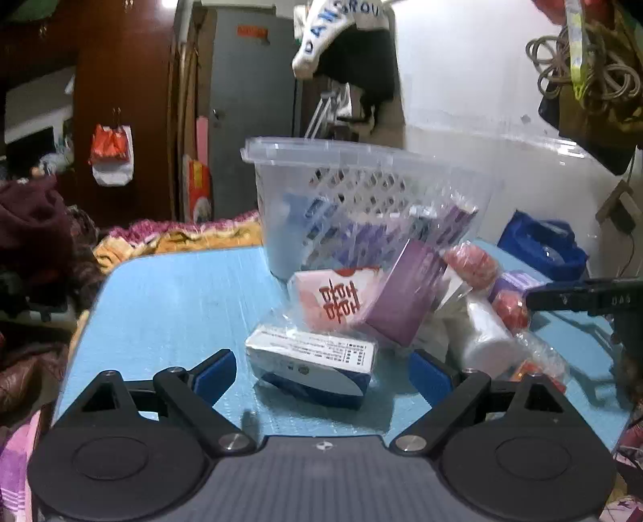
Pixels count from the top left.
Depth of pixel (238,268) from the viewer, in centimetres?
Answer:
31.5 centimeters
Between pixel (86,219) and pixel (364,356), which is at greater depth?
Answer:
pixel (86,219)
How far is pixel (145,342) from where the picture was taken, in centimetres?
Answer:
19.9 centimeters
